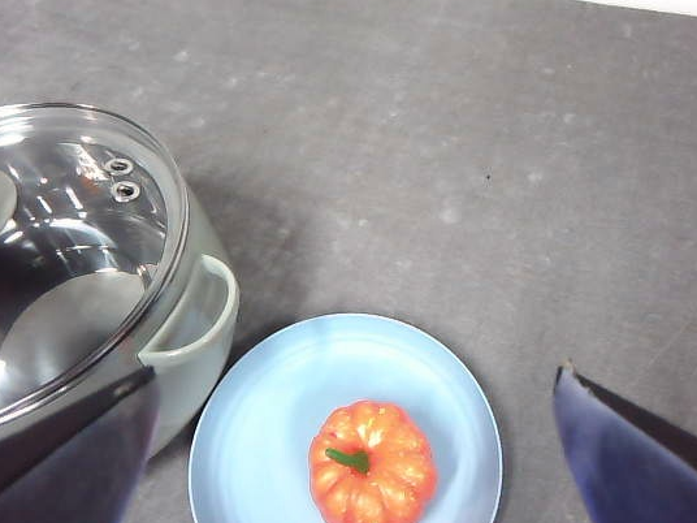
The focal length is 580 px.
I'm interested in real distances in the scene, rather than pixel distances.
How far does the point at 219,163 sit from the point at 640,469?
1.690 ft

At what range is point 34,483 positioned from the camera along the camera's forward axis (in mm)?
85

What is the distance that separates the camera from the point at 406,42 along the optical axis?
0.648m

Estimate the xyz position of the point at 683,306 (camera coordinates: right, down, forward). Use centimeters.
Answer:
(25.1, 3.4, 43.8)

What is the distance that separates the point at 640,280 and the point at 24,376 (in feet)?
1.525

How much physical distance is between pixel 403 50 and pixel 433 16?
0.068 meters

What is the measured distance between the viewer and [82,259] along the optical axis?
1.519ft

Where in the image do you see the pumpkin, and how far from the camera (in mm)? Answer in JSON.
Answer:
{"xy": [372, 467], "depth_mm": 336}

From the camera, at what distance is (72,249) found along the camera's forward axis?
0.458 m

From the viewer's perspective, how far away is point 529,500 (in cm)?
37.2

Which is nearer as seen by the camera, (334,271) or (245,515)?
(245,515)

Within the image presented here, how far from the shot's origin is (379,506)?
1.074 feet

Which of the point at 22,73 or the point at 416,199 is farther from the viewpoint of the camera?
the point at 22,73

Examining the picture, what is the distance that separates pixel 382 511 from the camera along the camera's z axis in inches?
12.88

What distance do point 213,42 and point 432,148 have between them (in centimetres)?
29.8

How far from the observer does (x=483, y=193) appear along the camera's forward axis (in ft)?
1.696

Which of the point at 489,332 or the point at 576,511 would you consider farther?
the point at 489,332

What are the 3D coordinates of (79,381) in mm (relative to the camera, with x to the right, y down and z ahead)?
(-134, 60, 296)
